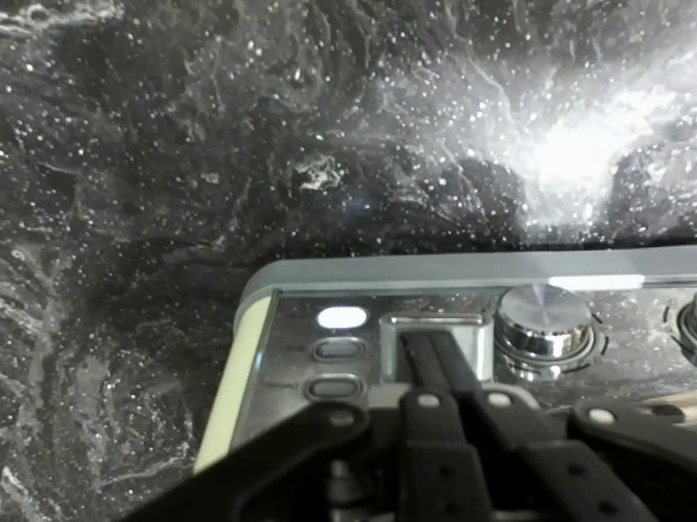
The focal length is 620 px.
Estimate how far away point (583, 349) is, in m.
0.194
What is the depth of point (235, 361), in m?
0.202
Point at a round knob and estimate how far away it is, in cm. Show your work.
Position in the image: (544, 321)
Edge pixels: (496, 321), (592, 321)
Size in the image = 592 − 496 = 96 px
True size ≈ 2.8 cm
Depth = focal length × true size ÷ size in the image = 620 × 2.8 ÷ 96 = 18.1 cm
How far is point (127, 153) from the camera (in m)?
0.234
